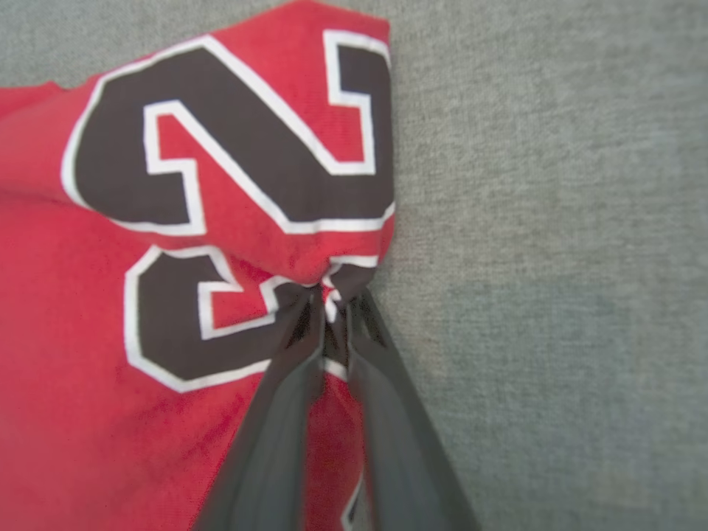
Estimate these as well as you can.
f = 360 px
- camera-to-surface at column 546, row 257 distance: 3.4 inches.
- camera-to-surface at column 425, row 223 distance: 3.6 inches.
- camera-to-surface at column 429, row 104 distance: 3.6 inches.
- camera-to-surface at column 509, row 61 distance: 3.4 inches.
